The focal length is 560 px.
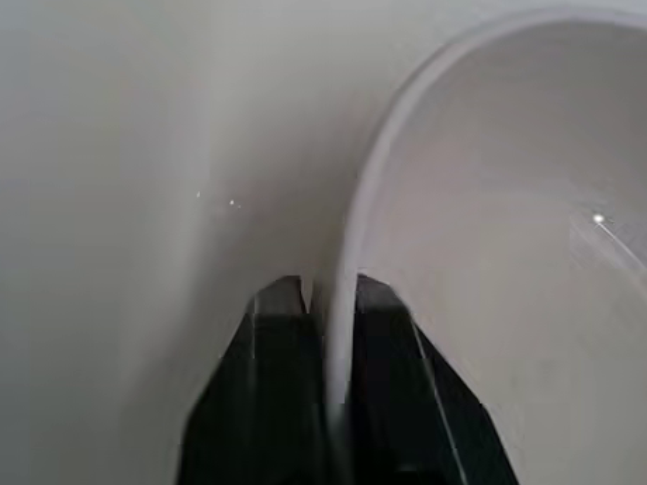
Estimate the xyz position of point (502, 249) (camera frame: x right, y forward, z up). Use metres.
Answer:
(0.042, 0.132, -0.002)

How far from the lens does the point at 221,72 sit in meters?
0.131

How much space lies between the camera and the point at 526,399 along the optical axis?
0.127 m

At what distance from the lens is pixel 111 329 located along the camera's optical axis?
0.353ft

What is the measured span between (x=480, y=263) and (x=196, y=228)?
0.211ft

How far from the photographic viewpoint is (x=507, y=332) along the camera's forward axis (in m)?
0.128

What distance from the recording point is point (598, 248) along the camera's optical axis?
14.3 cm

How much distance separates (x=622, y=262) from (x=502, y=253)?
0.037 metres

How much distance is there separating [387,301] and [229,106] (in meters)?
0.073

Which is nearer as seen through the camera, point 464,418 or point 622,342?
point 464,418

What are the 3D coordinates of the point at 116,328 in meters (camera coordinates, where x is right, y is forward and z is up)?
(-0.041, 0.108, -0.017)

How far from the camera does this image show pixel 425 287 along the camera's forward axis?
11.9 cm

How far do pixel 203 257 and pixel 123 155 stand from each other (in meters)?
0.029

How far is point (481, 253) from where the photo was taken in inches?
5.06

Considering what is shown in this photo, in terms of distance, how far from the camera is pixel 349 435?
0.218 ft

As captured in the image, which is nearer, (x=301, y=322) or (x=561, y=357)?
(x=301, y=322)

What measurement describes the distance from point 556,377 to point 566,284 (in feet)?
0.074

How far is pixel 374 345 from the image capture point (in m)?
0.069

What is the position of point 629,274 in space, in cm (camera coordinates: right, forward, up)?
(7.8, 14.5, -0.8)

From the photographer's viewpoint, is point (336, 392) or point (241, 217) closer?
point (336, 392)

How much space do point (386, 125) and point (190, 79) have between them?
6.9cm
